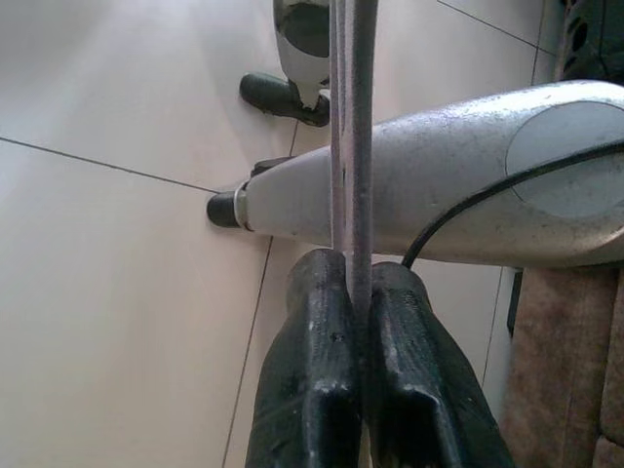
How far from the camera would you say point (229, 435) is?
2.505 ft

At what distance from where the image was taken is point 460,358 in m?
0.069

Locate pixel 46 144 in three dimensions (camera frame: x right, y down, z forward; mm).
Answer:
(-467, -160, 677)

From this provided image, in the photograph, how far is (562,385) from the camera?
0.767 meters

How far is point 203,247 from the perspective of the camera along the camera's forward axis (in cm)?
74.6

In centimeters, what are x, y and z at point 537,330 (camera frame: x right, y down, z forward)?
(46.4, 19.4, 81.6)

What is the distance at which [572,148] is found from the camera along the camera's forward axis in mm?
154

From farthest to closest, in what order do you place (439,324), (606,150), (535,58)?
(535,58) > (606,150) > (439,324)

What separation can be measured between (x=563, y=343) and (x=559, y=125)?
776mm

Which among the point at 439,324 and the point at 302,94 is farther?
the point at 302,94

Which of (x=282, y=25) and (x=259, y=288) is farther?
(x=259, y=288)

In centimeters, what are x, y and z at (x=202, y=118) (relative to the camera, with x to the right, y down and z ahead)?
(-21.3, -22.3, 74.2)

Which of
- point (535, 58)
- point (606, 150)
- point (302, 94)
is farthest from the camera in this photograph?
point (535, 58)

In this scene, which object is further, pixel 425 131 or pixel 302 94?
pixel 302 94

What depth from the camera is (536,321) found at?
82.0 cm

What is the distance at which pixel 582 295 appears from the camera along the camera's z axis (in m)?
0.772

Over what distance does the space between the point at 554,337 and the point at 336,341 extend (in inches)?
34.96

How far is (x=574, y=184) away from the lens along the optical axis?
6.12 inches

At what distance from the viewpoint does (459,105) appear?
0.619 ft

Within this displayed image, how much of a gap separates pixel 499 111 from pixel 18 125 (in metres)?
0.781

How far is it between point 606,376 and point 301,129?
726 millimetres

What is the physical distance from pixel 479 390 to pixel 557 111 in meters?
0.140

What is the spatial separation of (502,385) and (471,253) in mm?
815
